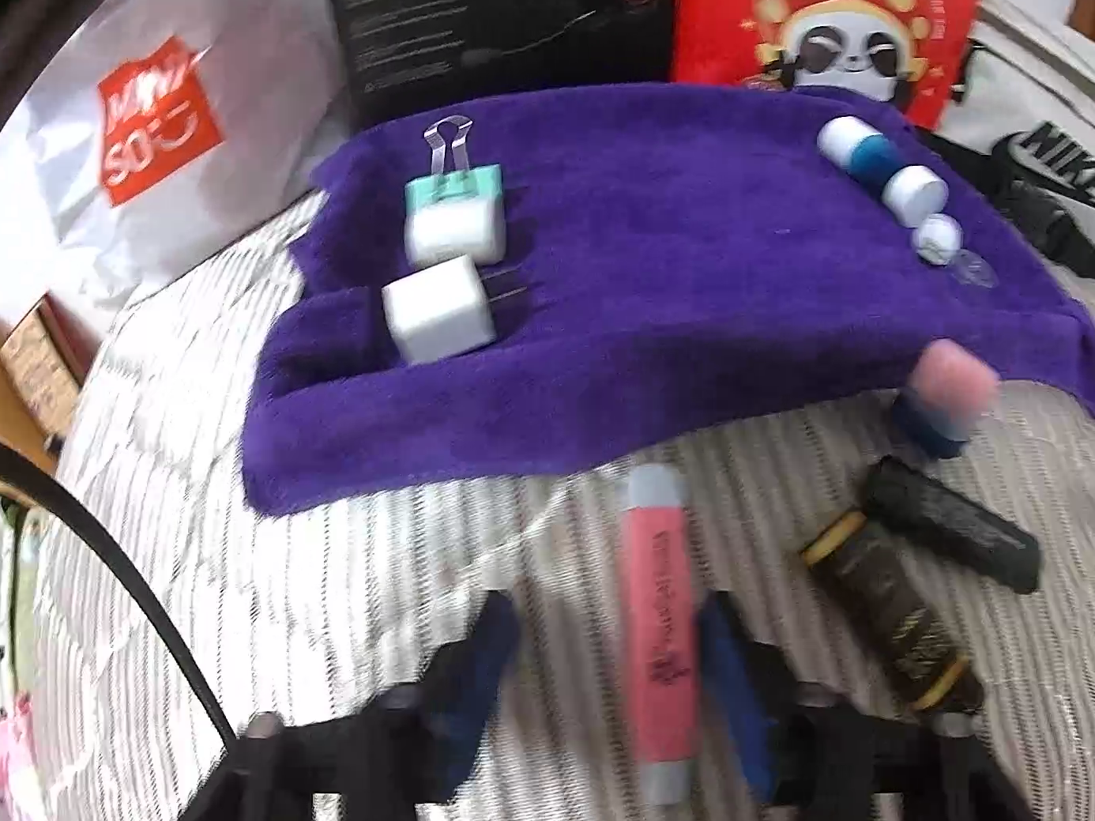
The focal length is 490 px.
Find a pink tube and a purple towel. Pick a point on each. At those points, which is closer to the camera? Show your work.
Pink tube: pixel (661, 633), depth ~ 11.0 cm
Purple towel: pixel (655, 286), depth ~ 17.1 cm
Depths: 11.0 < 17.1
Closer to the camera: pink tube
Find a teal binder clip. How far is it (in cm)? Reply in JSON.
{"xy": [452, 183], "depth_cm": 18.1}
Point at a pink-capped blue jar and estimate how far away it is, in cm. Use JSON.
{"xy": [942, 400], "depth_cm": 12.4}
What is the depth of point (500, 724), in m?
0.111
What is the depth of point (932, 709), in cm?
10.0
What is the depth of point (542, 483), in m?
0.141
